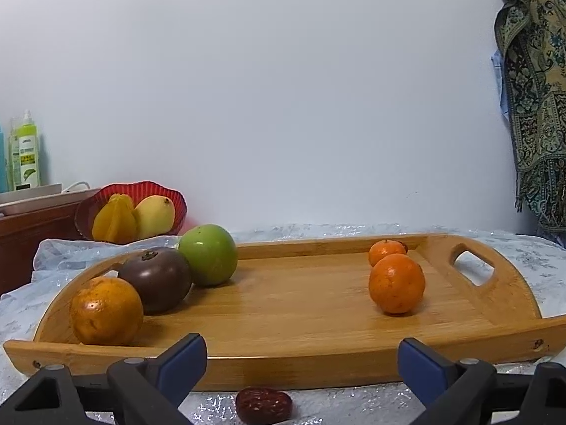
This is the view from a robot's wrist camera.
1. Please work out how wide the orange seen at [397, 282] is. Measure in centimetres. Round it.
4 centimetres
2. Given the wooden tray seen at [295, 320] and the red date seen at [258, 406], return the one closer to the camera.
the red date
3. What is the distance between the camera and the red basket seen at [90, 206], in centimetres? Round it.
64 centimetres
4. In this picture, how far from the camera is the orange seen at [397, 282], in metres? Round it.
0.25 metres
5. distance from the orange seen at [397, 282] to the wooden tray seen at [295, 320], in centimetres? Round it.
8 centimetres
